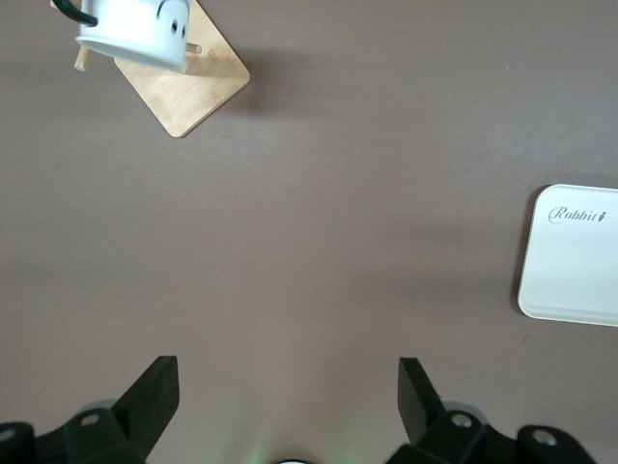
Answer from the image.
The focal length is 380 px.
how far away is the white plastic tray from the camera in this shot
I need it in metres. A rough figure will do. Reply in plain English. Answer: Approximately 0.61 meters.
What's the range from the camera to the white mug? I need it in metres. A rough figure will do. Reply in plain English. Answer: 0.31 meters, roughly.
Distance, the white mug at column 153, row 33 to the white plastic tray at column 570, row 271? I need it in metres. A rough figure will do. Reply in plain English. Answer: Somewhere around 0.67 meters.
